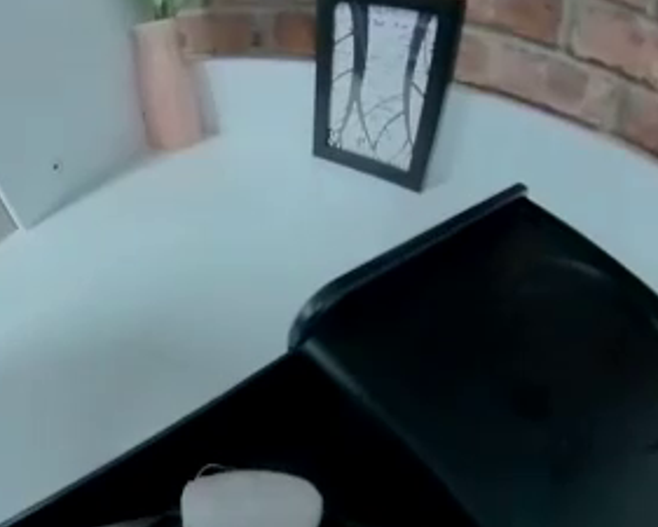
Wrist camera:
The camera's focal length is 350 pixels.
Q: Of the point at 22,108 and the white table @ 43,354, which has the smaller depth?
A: the white table @ 43,354
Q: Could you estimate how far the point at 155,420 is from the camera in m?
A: ~0.155 metres
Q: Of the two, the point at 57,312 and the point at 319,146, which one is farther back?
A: the point at 319,146
